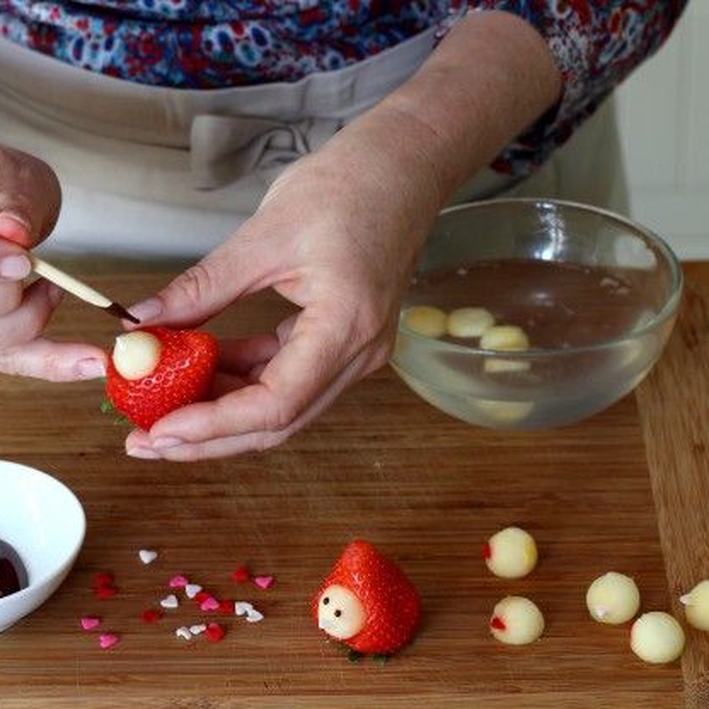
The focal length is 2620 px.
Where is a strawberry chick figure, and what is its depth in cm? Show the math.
Position in the image: (368, 602)
Edges: (343, 551), (392, 653)
Span in the image = sqrt((392 - 343)**2 + (653 - 551)**2) = 113 px
True span ~ 4.4 cm
Distance from the camera = focal length * true span / span in the image = 2620 * 4.4 / 113 = 102.0 cm
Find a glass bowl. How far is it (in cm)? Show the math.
Position in the image: (544, 295)
Edges: (394, 350), (680, 275)
Span in the image = sqrt((680 - 394)**2 + (350 - 275)**2) = 296 px
True span ~ 13.6 cm
Distance from the camera = focal length * true span / span in the image = 2620 * 13.6 / 296 = 120.4 cm
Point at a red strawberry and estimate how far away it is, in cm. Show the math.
Position in the image: (166, 377)
Edges: (118, 409), (215, 341)
Span in the image = sqrt((215 - 118)**2 + (409 - 341)**2) = 118 px
True span ~ 4.7 cm
Distance from the camera = focal length * true span / span in the image = 2620 * 4.7 / 118 = 104.4 cm
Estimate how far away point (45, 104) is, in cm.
125.3
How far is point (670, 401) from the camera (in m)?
1.17
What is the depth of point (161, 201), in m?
1.27
